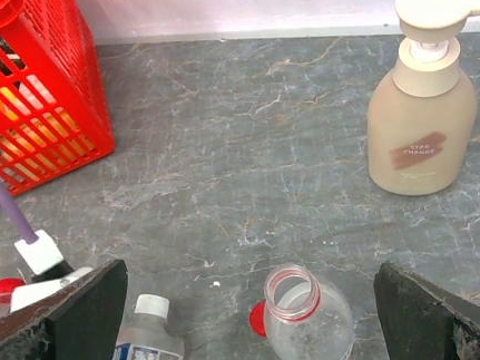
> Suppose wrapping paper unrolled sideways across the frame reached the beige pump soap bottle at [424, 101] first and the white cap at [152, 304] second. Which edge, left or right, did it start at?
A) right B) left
A
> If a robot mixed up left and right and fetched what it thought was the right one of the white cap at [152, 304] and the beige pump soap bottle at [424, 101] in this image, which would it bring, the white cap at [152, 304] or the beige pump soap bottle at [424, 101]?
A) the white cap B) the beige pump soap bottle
A
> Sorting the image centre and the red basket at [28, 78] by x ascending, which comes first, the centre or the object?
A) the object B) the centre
A
